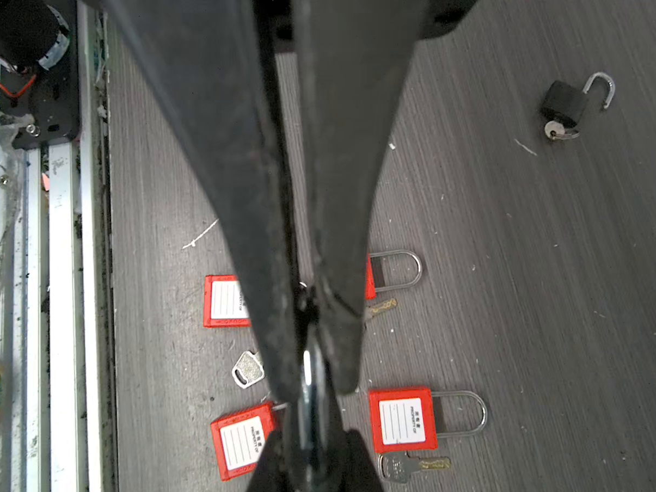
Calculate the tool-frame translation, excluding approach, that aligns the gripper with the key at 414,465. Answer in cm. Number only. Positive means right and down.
(7.8, 17.9)
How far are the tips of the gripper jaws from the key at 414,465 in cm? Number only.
22.4
